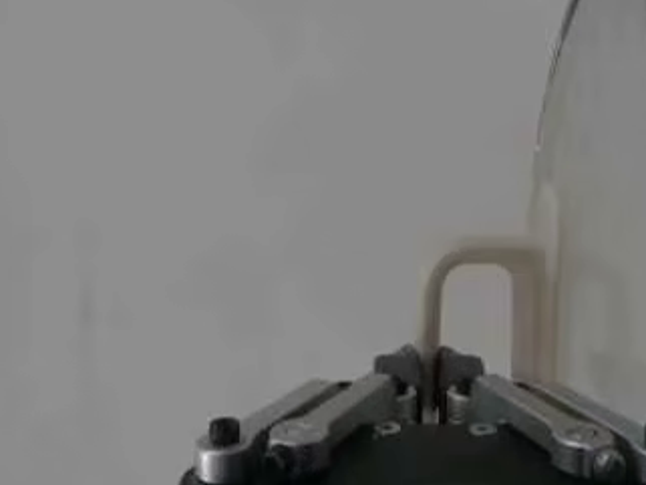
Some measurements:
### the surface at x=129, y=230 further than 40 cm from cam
yes

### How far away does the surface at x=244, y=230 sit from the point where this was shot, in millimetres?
That's 558 mm.

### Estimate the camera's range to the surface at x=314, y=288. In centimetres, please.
55.4 cm.

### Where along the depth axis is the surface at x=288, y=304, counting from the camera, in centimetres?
Depth: 56.0 cm.

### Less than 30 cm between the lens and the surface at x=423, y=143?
no

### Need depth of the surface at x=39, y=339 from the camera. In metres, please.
Roughly 0.605 m.

